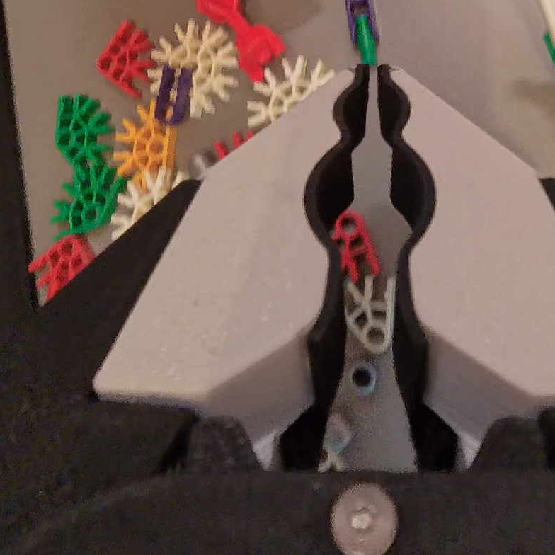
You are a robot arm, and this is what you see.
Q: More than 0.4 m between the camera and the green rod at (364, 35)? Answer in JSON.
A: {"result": false}
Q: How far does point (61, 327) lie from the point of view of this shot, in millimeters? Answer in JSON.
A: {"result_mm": 79}
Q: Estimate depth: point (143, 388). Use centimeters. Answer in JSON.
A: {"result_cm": 7.3}
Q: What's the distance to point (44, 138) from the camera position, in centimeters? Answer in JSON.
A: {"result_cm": 25.1}
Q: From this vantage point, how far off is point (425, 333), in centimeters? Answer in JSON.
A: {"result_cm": 7.3}
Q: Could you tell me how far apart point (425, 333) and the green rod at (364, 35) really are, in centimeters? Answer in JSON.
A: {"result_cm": 14.9}
